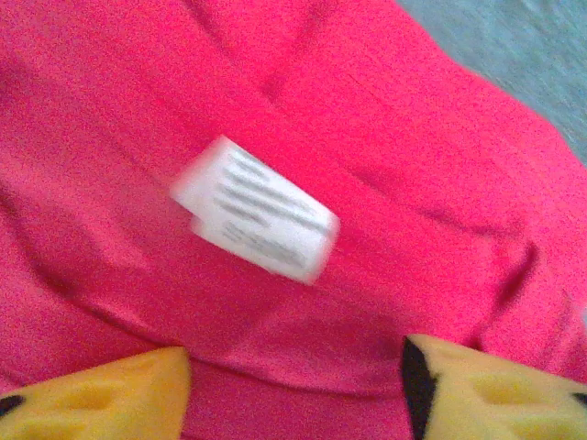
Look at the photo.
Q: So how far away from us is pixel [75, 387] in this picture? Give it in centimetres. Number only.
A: 7.1
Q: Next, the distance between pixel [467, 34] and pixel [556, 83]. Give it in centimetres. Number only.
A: 4.3
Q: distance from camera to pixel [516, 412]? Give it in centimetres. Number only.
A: 5.8
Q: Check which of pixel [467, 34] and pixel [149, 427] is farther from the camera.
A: pixel [467, 34]
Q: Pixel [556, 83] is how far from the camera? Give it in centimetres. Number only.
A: 14.1
